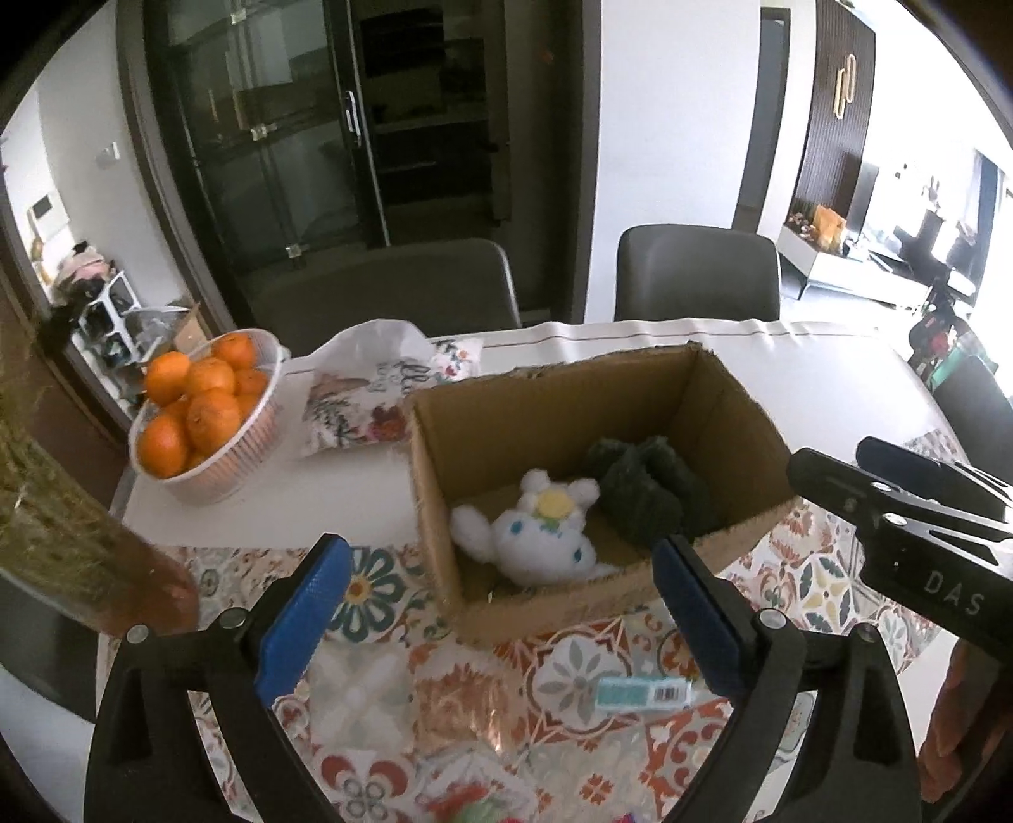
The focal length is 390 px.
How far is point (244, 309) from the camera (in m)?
1.375
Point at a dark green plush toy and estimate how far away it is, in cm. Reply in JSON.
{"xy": [646, 488], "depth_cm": 28.6}
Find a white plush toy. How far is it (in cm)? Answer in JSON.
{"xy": [539, 539], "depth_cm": 27.5}
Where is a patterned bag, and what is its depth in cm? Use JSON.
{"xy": [374, 393], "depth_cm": 38.9}
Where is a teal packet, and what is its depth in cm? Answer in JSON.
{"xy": [643, 694], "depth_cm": 21.2}
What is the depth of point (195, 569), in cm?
32.2
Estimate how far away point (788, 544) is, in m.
0.317
